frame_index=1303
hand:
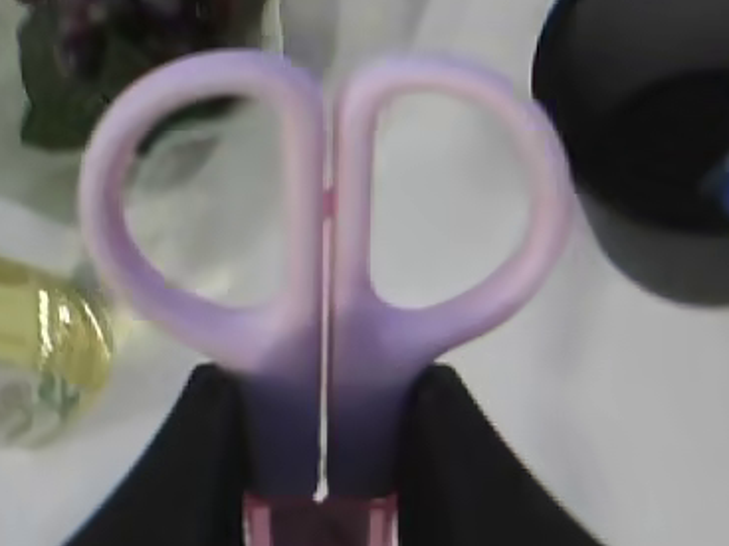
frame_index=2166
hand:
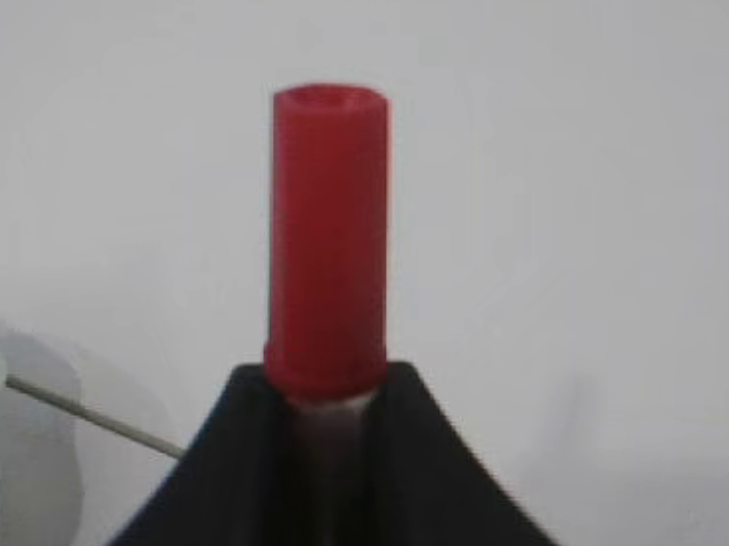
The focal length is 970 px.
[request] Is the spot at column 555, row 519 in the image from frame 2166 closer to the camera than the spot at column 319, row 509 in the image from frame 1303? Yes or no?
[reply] No.
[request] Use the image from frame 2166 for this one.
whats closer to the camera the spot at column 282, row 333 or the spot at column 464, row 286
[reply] The spot at column 282, row 333.
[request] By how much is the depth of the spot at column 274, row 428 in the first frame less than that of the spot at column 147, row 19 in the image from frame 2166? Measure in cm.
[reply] 55.7 cm.
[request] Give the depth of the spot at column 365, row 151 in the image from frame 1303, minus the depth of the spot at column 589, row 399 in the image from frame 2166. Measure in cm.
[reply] -28.7 cm.
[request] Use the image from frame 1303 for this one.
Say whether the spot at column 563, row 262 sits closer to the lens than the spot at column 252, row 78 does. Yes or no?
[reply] No.
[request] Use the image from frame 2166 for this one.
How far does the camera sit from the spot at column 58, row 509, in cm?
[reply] 38.5 cm.
